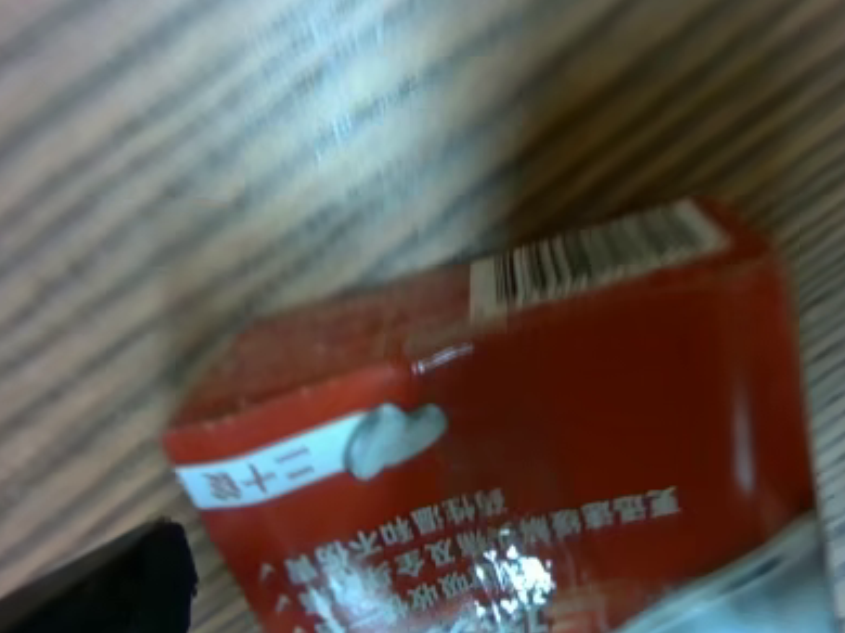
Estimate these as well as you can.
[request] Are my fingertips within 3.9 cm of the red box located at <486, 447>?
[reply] yes
